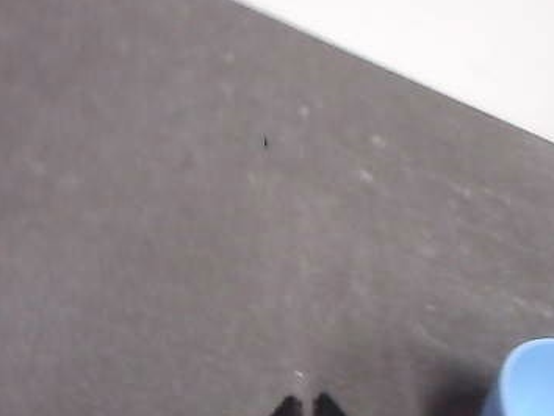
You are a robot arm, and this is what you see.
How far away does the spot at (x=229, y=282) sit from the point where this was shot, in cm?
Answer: 33.9 cm
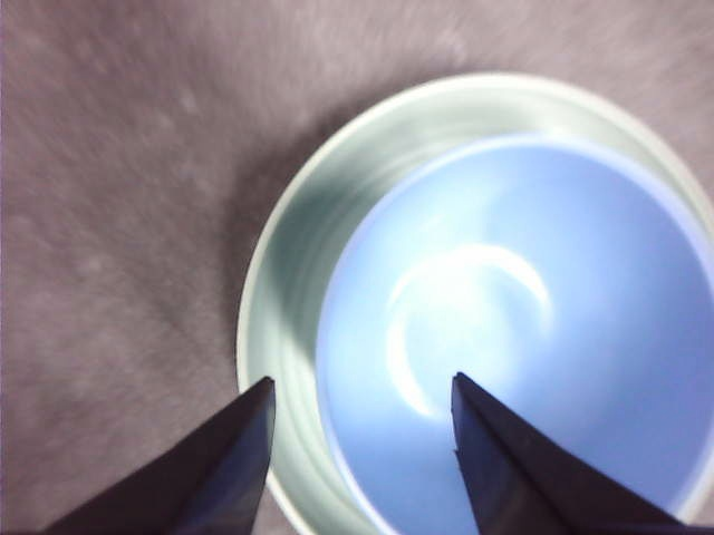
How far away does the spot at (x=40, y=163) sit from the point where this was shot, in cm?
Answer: 18.5 cm
